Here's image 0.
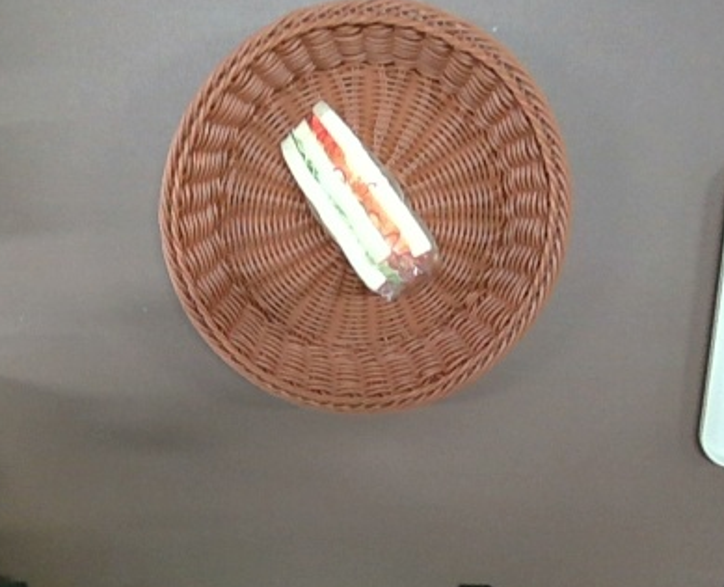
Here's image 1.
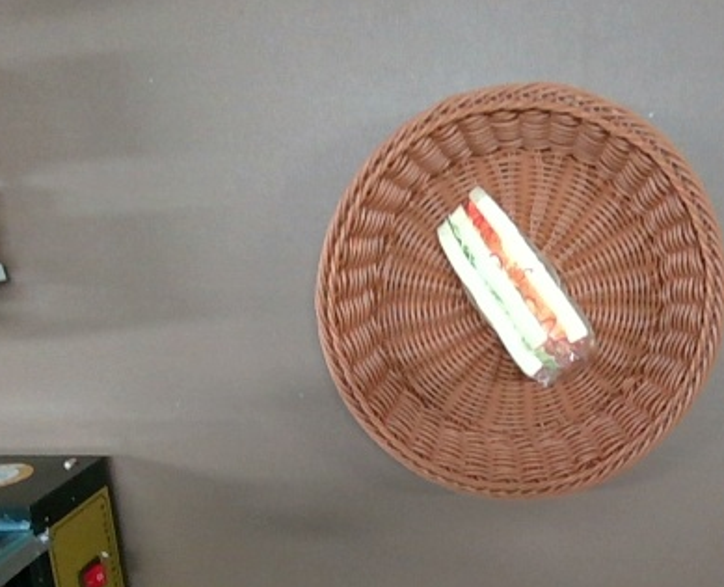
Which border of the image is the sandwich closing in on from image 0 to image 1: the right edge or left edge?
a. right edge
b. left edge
a
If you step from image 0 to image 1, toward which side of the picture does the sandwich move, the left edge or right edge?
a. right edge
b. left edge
a
